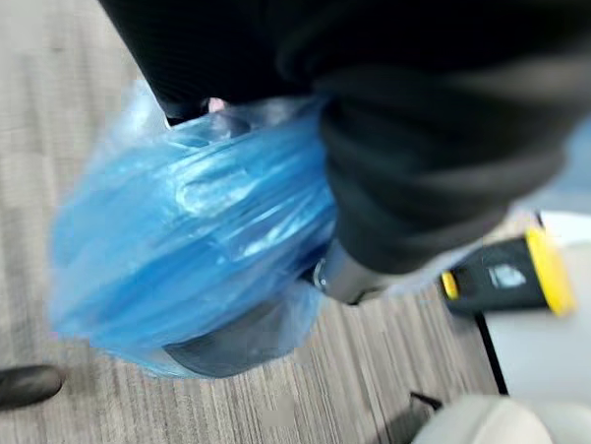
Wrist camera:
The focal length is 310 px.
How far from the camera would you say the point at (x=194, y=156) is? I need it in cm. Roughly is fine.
~9 cm
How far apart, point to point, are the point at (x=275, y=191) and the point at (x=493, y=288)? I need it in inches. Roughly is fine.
~66 in
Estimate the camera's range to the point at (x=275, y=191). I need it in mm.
~89 mm
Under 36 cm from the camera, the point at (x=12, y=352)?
No
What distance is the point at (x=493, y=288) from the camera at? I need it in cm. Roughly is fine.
~143 cm
